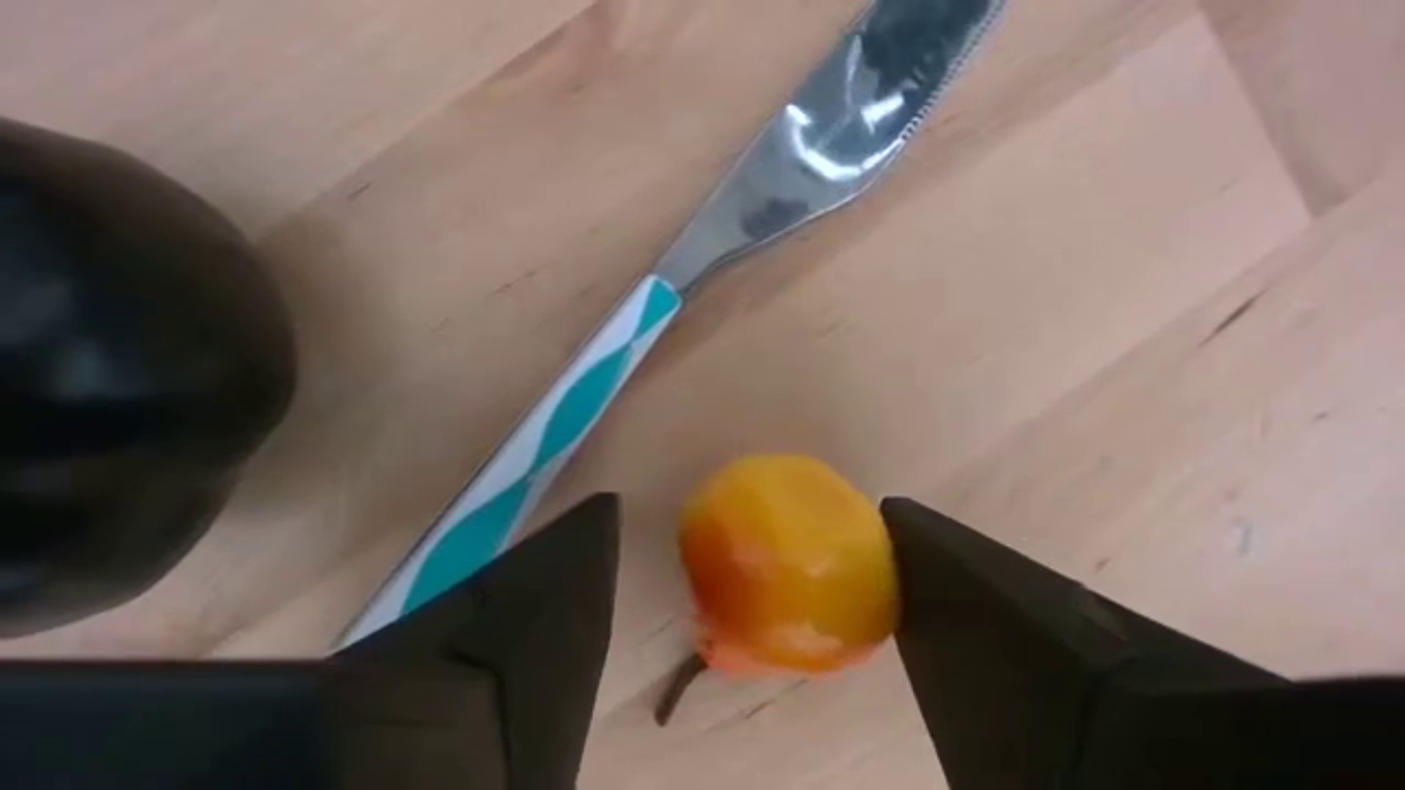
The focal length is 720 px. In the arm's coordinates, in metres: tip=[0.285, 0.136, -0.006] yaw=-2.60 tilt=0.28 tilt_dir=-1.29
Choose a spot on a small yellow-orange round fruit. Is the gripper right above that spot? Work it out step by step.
Small yellow-orange round fruit: at (789, 562)
Going straight down, the gripper lands at: (768, 523)
Error right in the image ≈ -0.001 m
Error up in the image ≈ -0.001 m
Image right, in the arm's axes = (cos(yaw), sin(yaw)) = (cos(-2.60), sin(-2.60)) = (-0.857, -0.516)
Image up, in the arm's axes = (-sin(yaw), cos(yaw)) = (0.516, -0.857)
Move = error right × image right + error up × image up = -0.001 × (-0.857, -0.516) + (-0.001) × (0.516, -0.857) = (0.000, 0.001) m
New position = tip + move = (0.285, 0.136) + (0.000, 0.001) = (0.285, 0.137) m
Length of the move = √(0.000² + 0.001²) = 0.001 m
Lined up (within 0.02 m)? 0.001 < 0.02, so yes
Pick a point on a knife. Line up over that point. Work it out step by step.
Knife: at (661, 310)
Going straight down, the gripper lands at: (768, 523)
Error right in the image ≈ -0.016 m
Error up in the image ≈ 0.032 m
Image right, in the arm's axes = (cos(yaw), sin(yaw)) = (cos(-2.60), sin(-2.60)) = (-0.857, -0.516)
Image up, in the arm's axes = (-sin(yaw), cos(yaw)) = (0.516, -0.857)
Move = error right × image right + error up × image up = -0.016 × (-0.857, -0.516) + 0.032 × (0.516, -0.857) = (0.030, -0.019) m
New position = tip + move = (0.285, 0.136) + (0.030, -0.019) = (0.315, 0.117) m
Length of the move = √(0.030² + (-0.019)²) = 0.036 m
Lined up already (within 0.02 m)? 0.036 ≥ 0.02, so no
